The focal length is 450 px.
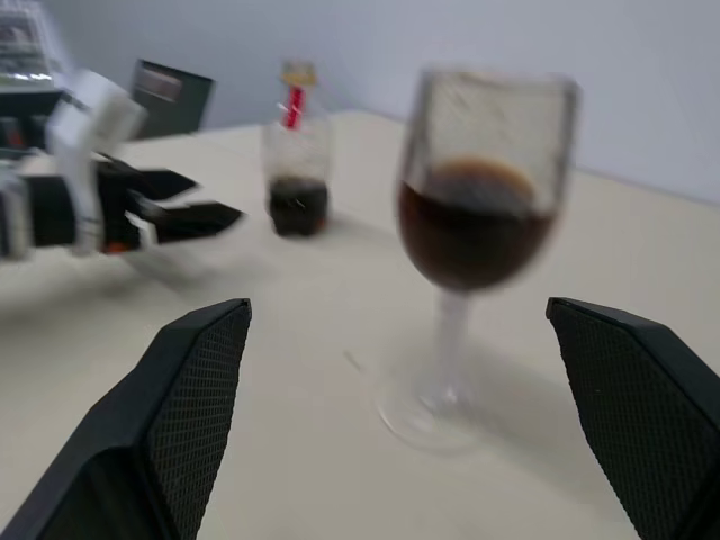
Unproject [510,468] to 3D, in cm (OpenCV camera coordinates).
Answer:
(8.4, 10.6, 23.5)

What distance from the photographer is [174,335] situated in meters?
0.074

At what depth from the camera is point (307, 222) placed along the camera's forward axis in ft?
1.360

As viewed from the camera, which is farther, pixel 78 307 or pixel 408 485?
pixel 78 307

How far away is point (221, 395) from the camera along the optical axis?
0.083 m

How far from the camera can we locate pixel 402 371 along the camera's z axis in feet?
0.952

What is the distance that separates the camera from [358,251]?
430 mm

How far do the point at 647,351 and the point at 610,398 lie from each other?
1.4 cm

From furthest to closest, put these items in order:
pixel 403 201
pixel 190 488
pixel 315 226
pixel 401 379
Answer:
pixel 315 226 → pixel 401 379 → pixel 403 201 → pixel 190 488

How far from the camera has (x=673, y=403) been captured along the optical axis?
0.064 m

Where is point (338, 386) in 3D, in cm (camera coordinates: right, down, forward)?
(-1.0, 7.3, 27.8)

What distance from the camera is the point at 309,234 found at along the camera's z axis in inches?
17.74

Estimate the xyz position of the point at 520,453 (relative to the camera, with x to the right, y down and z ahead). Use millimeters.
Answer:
(92, 102, 243)

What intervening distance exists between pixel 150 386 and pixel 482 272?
0.146m

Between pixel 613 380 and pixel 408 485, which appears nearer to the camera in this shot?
pixel 613 380

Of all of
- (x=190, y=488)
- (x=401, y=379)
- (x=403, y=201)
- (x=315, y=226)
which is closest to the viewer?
(x=190, y=488)

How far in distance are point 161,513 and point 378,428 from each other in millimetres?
204

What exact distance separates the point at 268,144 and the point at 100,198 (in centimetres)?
13.7

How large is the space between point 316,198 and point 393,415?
8.49 inches

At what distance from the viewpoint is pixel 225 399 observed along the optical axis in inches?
3.38

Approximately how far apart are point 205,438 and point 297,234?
382 millimetres

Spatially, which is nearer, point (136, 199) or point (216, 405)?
point (216, 405)

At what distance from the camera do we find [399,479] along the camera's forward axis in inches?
8.93
